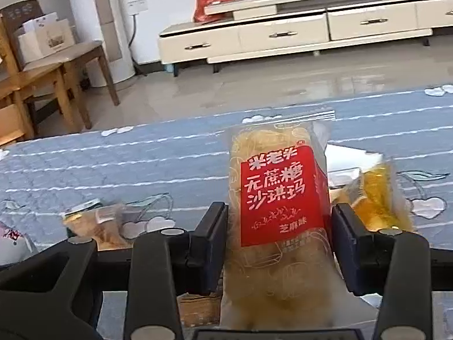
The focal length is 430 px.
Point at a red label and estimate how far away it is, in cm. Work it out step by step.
Location: (283, 185)
Edge pixels: (240, 199), (326, 188)
Apparent size = √((326 − 240)² + (199 − 188)²) = 87 px
Physical size ≈ 2.5 cm
Depth = focal length × physical size / apparent size = 430 × 2.5 / 87 = 12.4 cm
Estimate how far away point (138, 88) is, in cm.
281.6
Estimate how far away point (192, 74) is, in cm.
290.5
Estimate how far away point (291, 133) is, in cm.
13.6
